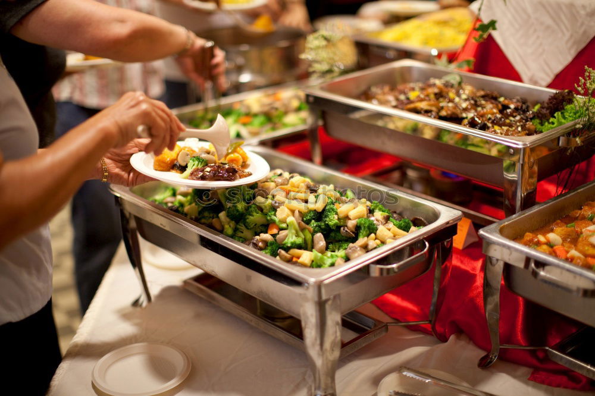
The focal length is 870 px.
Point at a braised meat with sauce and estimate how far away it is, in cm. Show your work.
Pixel: (459, 106)
Edge pixels: (368, 89), (530, 119)
Size in pixels = sqrt((530 - 368)^2 + (119 - 89)^2) = 165 px
True size ≈ 33.6 cm
Depth = focal length * true size / size in pixels = 870 * 33.6 / 165 = 177.2 cm
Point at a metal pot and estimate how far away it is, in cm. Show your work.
Pixel: (260, 56)
Edge pixels: (196, 33), (304, 62)
Size in pixels = sqrt((304 - 196)^2 + (62 - 33)^2) = 112 px
True size ≈ 31.5 cm
Depth = focal length * true size / size in pixels = 870 * 31.5 / 112 = 244.7 cm
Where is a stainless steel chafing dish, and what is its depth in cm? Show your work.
Pixel: (238, 99)
Edge pixels: (172, 110), (305, 124)
Size in pixels = sqrt((305 - 172)^2 + (124 - 110)^2) = 134 px
True size ≈ 32.8 cm
Depth = focal length * true size / size in pixels = 870 * 32.8 / 134 = 213.0 cm
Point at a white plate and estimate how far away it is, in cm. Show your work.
Pixel: (175, 179)
Edge pixels: (132, 166), (267, 172)
Size in pixels = sqrt((267 - 132)^2 + (172 - 166)^2) = 135 px
True size ≈ 23.6 cm
Depth = focal length * true size / size in pixels = 870 * 23.6 / 135 = 152.1 cm
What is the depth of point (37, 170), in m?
1.22
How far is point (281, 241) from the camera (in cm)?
148.2
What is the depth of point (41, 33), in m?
1.54
